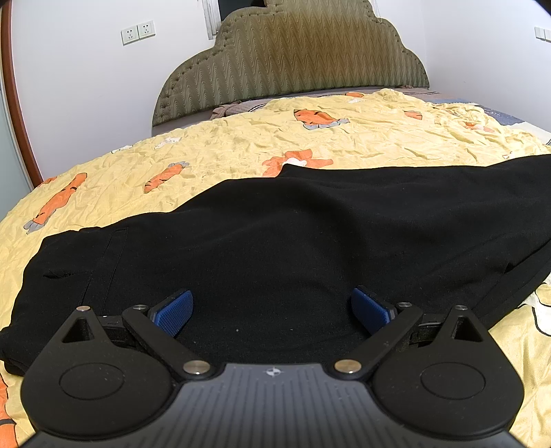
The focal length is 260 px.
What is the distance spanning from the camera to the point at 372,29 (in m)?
1.273

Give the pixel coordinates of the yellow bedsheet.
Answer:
(240,148)

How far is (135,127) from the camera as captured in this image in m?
1.119

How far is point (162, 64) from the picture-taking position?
101.6 cm

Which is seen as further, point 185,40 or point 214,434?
point 185,40

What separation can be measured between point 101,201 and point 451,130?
65.0 cm

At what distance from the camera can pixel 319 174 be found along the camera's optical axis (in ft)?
0.849

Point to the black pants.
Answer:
[275,238]

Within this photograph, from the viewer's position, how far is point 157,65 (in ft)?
3.314

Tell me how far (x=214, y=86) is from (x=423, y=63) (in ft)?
5.902

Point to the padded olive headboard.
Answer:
(293, 59)

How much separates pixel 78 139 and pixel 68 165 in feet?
0.525

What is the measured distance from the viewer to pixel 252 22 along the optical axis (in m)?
1.016

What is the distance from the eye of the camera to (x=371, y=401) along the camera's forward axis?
1.81 inches

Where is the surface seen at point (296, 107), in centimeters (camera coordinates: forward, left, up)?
(65.4, -6.7, 33.6)

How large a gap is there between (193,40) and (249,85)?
401 mm

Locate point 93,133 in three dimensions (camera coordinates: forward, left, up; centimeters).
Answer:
(103.2, 92.3, 49.5)

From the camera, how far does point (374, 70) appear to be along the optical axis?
4.704 feet

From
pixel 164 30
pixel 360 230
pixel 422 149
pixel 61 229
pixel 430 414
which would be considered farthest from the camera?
pixel 164 30

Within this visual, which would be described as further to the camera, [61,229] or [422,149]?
[422,149]
